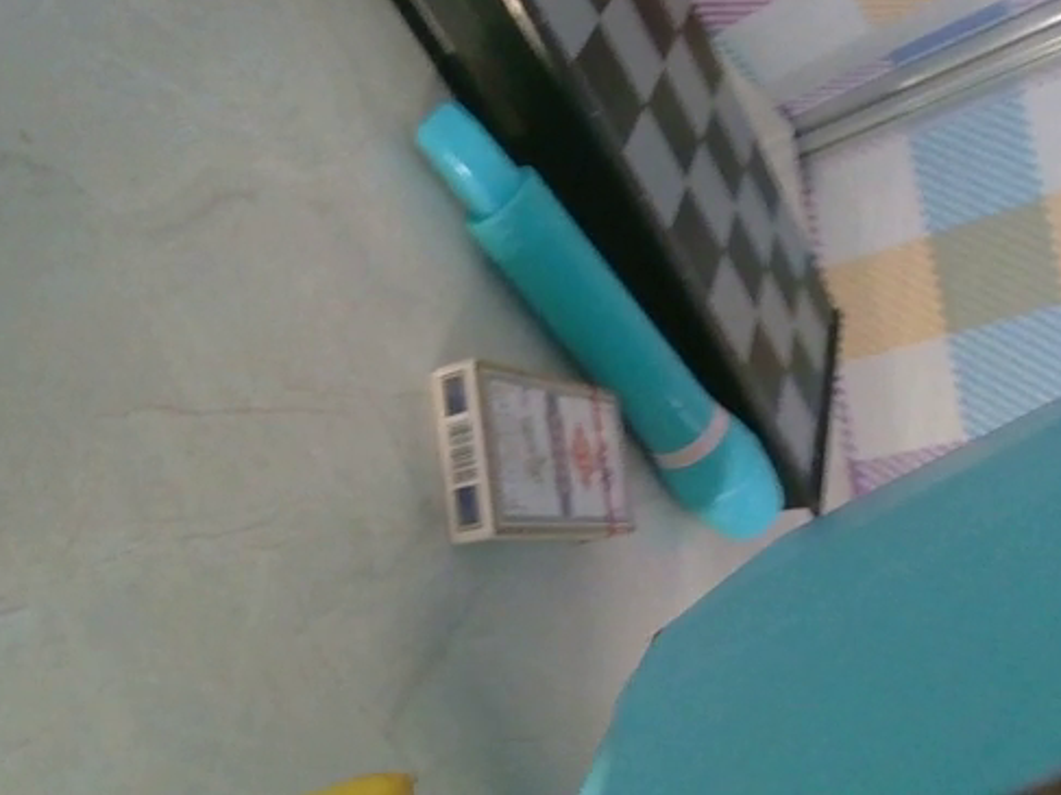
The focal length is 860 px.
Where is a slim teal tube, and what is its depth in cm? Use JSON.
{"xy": [717, 471], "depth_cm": 38.3}
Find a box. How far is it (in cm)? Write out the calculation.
Position in the image: (528, 445)
Endpoints: (523, 372), (541, 537)
Size in the image = √((541 − 523)² + (537 − 372)²) = 166 px
True size ≈ 5.8 cm
Distance = focal length × true size / size in the image = 860 × 5.8 / 166 = 30.0 cm
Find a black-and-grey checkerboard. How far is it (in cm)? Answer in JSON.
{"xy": [630, 38], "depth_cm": 37.0}
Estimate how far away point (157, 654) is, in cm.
19.5
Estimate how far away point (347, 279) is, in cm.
26.5
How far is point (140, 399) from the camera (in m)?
0.20
